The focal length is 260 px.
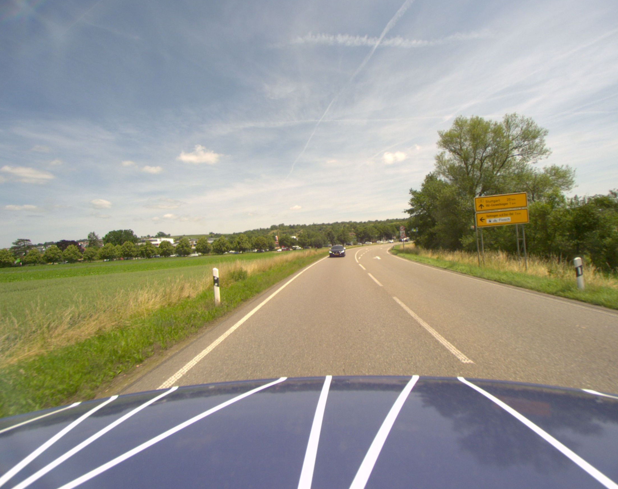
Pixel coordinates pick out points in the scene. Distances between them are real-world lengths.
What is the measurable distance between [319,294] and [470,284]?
18.6 feet

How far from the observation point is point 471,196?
2696 cm

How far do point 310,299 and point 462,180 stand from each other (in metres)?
26.8

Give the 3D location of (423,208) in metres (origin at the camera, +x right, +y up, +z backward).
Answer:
(20.11, 6.20, -43.01)

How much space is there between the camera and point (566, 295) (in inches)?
242

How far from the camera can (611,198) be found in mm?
12968

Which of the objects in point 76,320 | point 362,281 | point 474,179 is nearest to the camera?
point 76,320

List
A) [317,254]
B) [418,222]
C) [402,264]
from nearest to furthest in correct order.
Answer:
[402,264]
[317,254]
[418,222]

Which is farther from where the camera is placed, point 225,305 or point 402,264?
point 402,264

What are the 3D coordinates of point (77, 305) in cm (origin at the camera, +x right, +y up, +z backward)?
(-744, -198, -898)

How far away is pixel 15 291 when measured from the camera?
1560cm

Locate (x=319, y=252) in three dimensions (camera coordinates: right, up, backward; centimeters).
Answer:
(182, -123, -3999)

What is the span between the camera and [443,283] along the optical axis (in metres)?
9.60

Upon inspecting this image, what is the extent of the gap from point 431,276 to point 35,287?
22.9m

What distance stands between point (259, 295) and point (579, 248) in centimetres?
1983

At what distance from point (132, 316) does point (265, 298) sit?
347 centimetres

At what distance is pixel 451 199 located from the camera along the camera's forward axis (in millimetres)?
25353

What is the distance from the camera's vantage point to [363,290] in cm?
908

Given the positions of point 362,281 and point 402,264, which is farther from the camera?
point 402,264

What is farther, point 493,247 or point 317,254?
point 317,254

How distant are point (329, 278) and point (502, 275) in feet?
24.3

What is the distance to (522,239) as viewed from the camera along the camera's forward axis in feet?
58.9

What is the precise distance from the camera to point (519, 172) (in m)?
26.8
